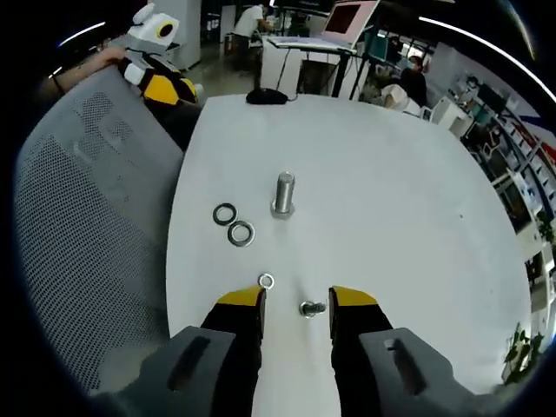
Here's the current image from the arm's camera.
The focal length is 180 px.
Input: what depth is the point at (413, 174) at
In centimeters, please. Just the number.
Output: 35.4
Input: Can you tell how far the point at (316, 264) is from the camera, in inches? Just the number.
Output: 8.7
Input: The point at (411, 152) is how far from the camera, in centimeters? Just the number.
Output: 41.0
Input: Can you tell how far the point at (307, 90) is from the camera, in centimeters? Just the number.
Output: 220.4
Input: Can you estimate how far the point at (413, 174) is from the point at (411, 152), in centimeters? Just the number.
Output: 10.3
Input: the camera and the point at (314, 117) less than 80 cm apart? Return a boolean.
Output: true
